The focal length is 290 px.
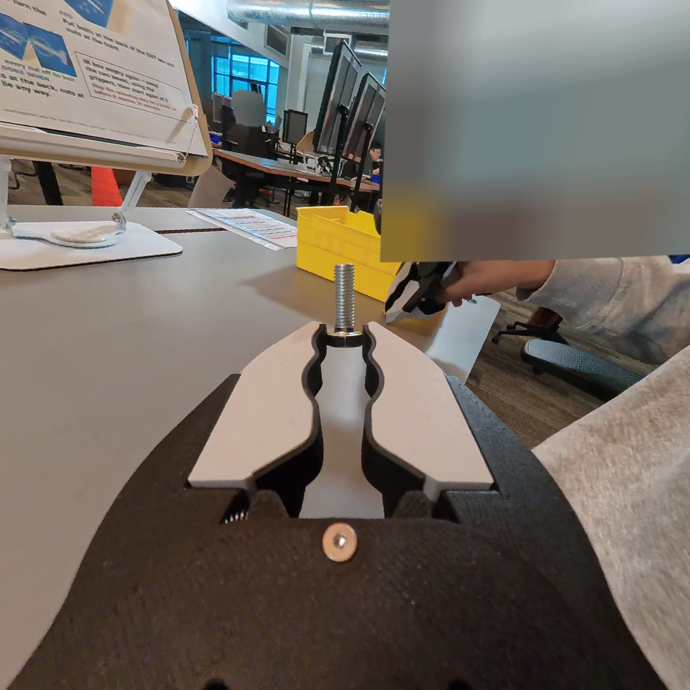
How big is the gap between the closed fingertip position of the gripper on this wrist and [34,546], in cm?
18.8

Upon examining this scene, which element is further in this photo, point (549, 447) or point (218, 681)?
point (549, 447)

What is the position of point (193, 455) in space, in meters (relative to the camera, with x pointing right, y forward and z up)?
(-0.036, 0.069, -0.026)

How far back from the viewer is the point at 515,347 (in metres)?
2.283

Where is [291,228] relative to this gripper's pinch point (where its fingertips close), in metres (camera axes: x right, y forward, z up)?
(-0.147, 0.655, 0.314)

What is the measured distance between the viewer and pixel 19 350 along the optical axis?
24.1 centimetres

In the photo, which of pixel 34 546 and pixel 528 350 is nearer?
pixel 34 546

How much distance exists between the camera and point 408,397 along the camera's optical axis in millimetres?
85

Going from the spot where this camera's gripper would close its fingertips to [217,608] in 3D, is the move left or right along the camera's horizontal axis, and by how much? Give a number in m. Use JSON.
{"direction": "left", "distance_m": 0.017}

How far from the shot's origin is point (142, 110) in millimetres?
370

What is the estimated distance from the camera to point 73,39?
31.2 cm

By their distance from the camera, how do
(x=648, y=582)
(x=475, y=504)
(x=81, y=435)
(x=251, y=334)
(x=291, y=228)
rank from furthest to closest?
(x=291, y=228), (x=251, y=334), (x=81, y=435), (x=648, y=582), (x=475, y=504)

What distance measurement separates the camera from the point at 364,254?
1.564ft

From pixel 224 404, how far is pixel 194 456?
0.055 feet

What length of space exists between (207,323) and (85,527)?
0.724ft

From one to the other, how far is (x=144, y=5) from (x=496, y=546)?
2.071ft

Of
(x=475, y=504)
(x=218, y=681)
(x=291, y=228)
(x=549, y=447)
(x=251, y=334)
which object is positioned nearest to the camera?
(x=218, y=681)

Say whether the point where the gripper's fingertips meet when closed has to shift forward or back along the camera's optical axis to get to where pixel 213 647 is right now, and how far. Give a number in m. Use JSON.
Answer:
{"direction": "back", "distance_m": 0.105}

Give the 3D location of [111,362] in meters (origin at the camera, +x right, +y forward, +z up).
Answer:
(-0.205, 0.254, -0.015)

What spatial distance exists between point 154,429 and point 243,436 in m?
0.182

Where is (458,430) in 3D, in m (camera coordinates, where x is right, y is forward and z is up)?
(0.029, 0.075, -0.022)

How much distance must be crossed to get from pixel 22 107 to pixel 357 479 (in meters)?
0.469

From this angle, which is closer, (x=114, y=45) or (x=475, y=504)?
(x=475, y=504)

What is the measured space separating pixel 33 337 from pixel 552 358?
568mm

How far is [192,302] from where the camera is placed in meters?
0.367

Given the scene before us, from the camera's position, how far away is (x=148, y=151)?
0.370 meters

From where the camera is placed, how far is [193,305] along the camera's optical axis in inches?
14.19
